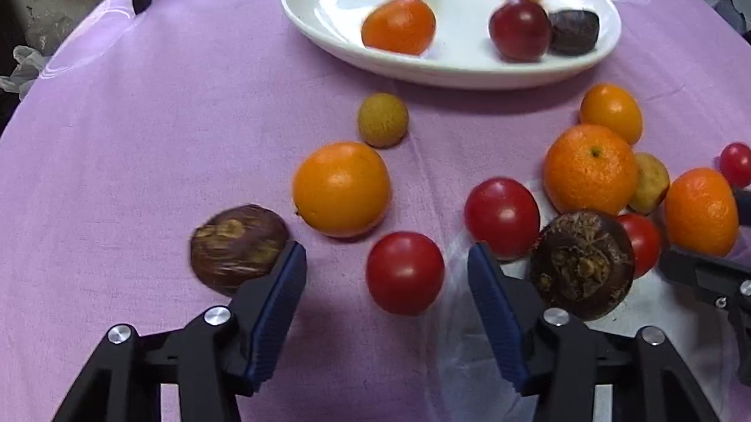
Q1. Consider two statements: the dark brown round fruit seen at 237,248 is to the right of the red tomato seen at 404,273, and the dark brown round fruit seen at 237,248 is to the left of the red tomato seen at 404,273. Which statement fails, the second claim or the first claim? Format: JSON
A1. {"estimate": "the first claim"}

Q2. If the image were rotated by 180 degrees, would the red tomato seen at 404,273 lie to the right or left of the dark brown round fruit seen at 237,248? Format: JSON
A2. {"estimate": "left"}

